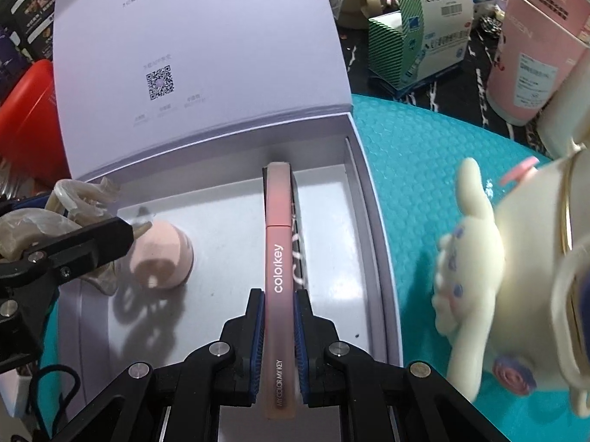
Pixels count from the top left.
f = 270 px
1. Should a centred tool travel away from or towards the right side of the frame to grab the pink makeup sponge?
Away from.
2. Starting at the middle of the photo, does the path to the pink makeup sponge head towards or away from the left border?
Towards.
